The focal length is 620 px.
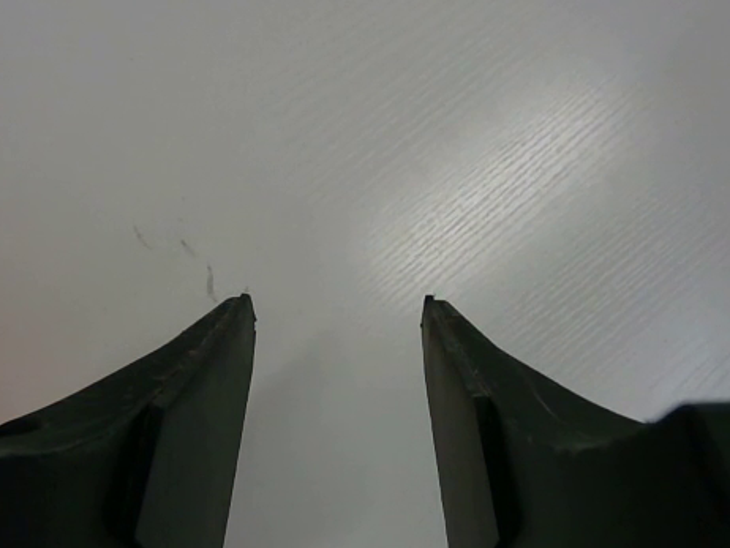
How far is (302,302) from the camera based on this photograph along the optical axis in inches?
11.54

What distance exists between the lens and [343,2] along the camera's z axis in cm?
30.3

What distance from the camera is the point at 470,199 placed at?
302 millimetres

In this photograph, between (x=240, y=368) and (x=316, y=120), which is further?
(x=316, y=120)

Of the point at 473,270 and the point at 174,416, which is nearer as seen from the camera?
the point at 174,416

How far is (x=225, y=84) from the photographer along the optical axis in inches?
11.68

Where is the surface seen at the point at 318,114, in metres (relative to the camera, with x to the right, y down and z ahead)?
(-0.023, -0.078, 0.299)

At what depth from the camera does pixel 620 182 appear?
308 millimetres

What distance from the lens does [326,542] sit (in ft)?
0.94

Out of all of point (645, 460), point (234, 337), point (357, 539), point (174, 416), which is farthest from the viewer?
point (357, 539)

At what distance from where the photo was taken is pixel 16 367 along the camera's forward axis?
282 mm

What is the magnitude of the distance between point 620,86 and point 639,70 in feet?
0.04

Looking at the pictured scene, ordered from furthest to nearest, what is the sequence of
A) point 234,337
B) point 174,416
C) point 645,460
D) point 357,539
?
point 357,539 > point 234,337 > point 174,416 > point 645,460

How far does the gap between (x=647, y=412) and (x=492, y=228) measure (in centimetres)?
11.6

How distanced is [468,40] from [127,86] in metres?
0.17

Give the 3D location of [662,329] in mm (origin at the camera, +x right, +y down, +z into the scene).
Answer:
(146, 27, 305)

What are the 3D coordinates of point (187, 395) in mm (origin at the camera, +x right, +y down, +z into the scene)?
(-27, 19, 96)

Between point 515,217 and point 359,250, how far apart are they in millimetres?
79

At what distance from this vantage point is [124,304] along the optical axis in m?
0.29

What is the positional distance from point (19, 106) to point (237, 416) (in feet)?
0.77

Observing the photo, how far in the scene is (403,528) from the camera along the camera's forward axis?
0.29 metres

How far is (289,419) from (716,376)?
20.8 cm
